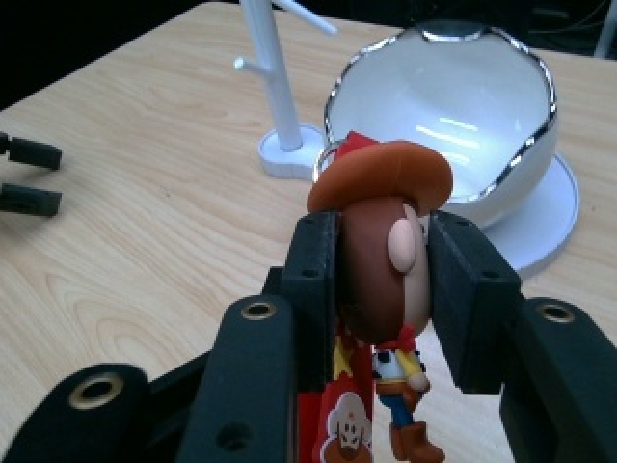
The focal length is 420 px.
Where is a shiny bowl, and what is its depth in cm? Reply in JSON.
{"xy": [446, 87], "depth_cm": 29.4}
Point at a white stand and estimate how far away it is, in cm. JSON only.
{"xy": [290, 147], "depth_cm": 35.6}
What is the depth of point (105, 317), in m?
0.284
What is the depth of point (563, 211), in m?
0.277
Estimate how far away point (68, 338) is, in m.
0.276
